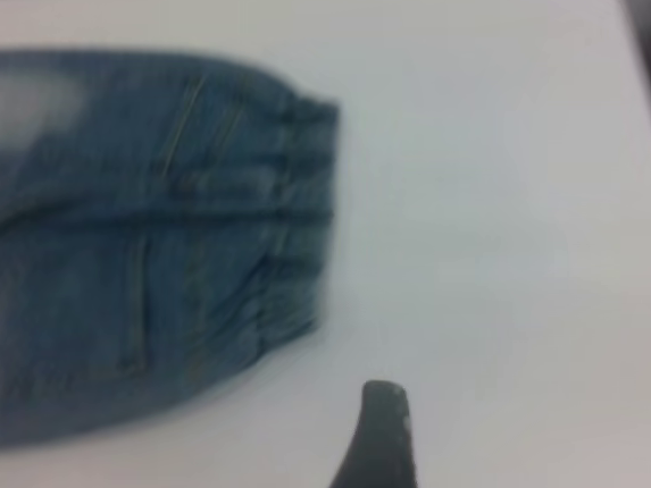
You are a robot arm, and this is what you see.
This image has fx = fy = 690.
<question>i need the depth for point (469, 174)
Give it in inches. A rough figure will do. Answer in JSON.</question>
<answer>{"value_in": 21}</answer>
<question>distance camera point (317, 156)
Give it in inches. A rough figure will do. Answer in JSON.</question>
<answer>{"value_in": 21}</answer>
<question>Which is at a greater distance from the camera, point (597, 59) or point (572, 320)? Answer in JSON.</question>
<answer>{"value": "point (597, 59)"}</answer>
